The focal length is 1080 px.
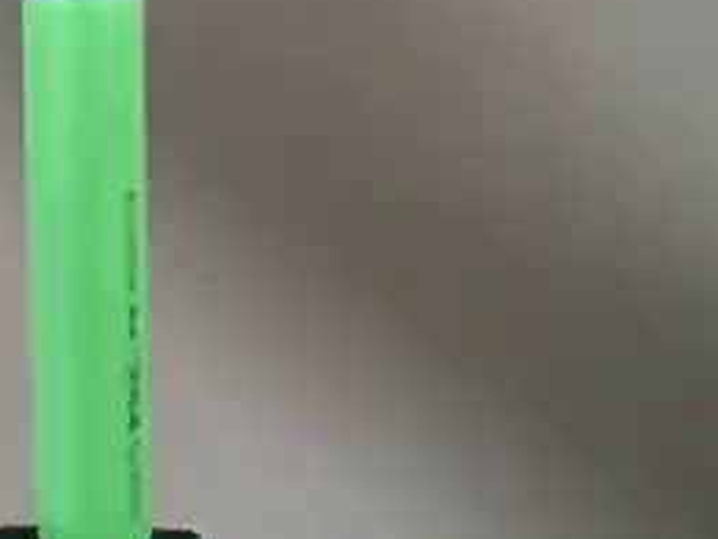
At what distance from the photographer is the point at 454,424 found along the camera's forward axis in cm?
51.2

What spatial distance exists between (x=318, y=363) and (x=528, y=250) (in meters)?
0.109

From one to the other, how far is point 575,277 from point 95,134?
40.5 cm

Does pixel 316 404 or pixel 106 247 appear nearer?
pixel 106 247

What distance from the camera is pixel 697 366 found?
516 mm

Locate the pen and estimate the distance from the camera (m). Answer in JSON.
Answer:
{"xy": [86, 142], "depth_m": 0.128}

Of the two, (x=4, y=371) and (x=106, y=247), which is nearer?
(x=106, y=247)

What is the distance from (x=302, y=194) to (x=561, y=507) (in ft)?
0.607

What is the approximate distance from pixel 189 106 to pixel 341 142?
0.240 feet

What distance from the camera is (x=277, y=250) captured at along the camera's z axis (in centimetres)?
50.6

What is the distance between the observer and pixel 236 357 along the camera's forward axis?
1.664 ft

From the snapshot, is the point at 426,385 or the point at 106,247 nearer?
the point at 106,247

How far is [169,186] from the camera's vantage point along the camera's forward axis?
503 mm

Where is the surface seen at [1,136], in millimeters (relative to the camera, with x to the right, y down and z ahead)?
(-173, -64, 498)

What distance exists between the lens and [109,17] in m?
0.127

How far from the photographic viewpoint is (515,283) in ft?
1.676

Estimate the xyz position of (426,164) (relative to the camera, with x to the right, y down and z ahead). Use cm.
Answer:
(2.9, -4.9, 50.7)

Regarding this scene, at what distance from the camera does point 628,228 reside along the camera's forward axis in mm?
512
